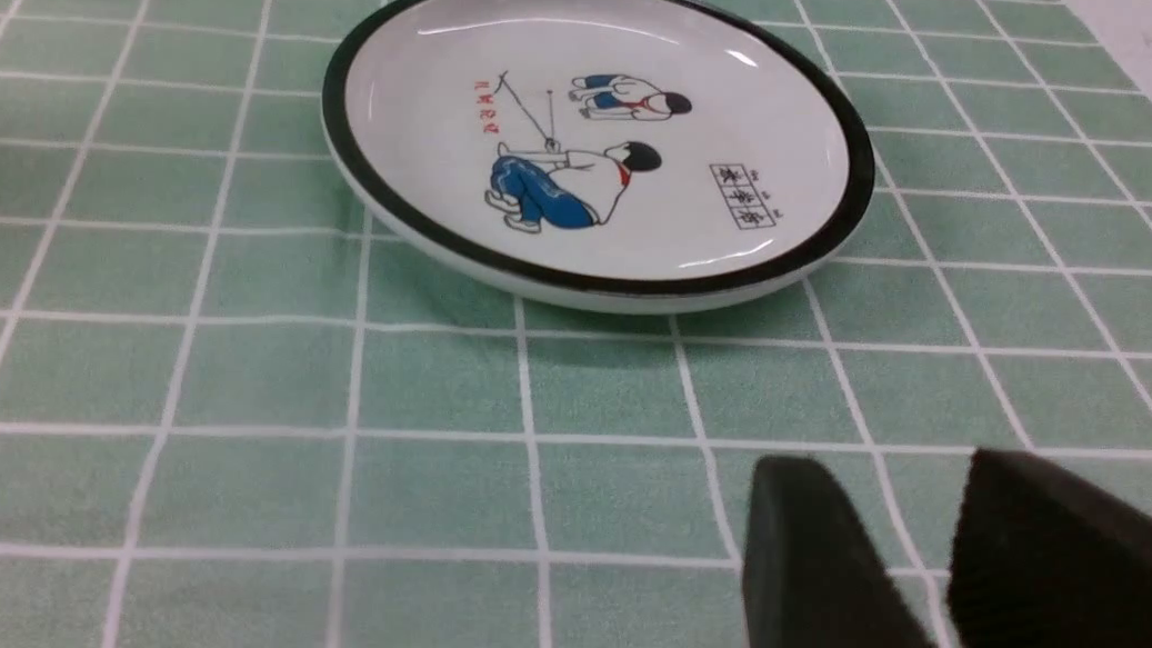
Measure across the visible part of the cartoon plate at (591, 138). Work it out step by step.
True size ≈ 18.8 cm
Opposite edges: (323, 105), (873, 183)
Apparent size = √((873 − 323)² + (183 − 105)²) = 556 px
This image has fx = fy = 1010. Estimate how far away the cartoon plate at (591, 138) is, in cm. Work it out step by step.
Depth = focal length × true size ÷ apparent size = 1010 × 18.8 ÷ 556 = 34.2 cm
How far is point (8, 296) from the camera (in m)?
0.29
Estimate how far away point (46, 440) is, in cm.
25.8
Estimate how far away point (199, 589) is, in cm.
23.3
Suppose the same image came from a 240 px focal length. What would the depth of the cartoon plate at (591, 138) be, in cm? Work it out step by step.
Depth = focal length × true size ÷ apparent size = 240 × 18.8 ÷ 556 = 8.1 cm
